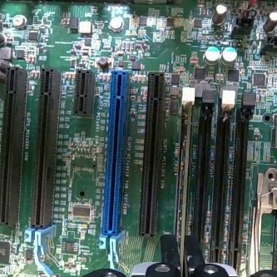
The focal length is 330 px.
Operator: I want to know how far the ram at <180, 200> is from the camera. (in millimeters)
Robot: 183 millimeters
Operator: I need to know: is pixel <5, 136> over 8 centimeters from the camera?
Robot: yes
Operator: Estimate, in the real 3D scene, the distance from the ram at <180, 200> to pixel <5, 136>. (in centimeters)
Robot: 10.6 centimeters
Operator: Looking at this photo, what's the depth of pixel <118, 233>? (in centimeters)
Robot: 18.0 centimeters
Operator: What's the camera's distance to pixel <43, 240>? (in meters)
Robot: 0.182 meters
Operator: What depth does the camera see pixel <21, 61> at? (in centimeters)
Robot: 20.0 centimeters
